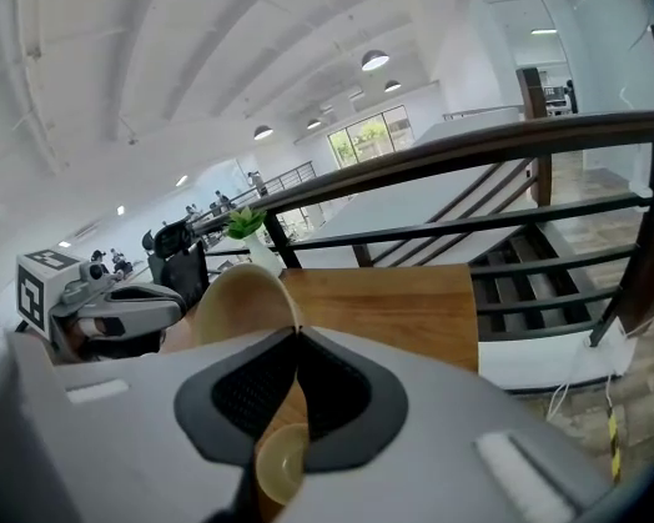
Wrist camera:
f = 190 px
the spot at pixel (272, 79) depth from viewpoint (metres): 3.39
camera range to the spot at pixel (149, 170) (metres): 3.28
depth reading for the spot at pixel (132, 192) (metres): 3.22
depth to the spot at pixel (378, 327) (metres): 0.41
the spot at pixel (355, 268) depth value (metres): 0.62
